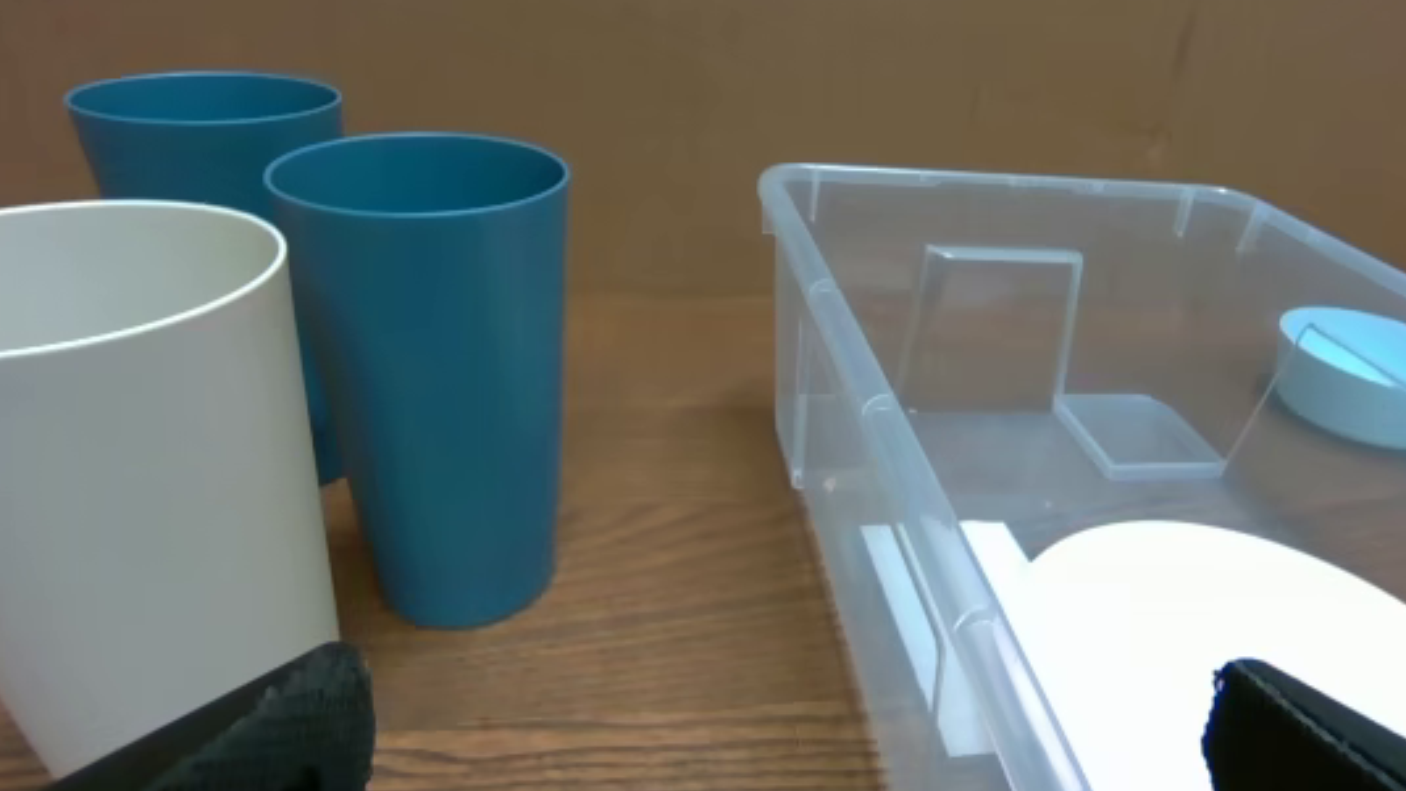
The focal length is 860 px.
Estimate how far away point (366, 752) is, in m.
0.095
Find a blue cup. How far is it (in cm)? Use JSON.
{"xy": [182, 132], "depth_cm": 29.5}
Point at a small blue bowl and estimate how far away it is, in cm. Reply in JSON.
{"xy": [1381, 382], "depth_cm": 37.0}
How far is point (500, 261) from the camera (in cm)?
25.2
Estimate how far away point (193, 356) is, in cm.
17.3
